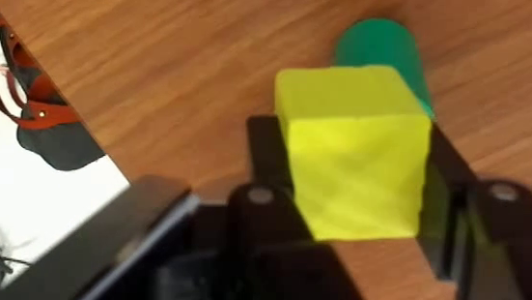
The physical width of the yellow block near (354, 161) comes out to 31 mm.
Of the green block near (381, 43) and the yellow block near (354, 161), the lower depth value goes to the yellow block.
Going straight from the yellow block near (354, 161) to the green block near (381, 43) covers 98 mm.
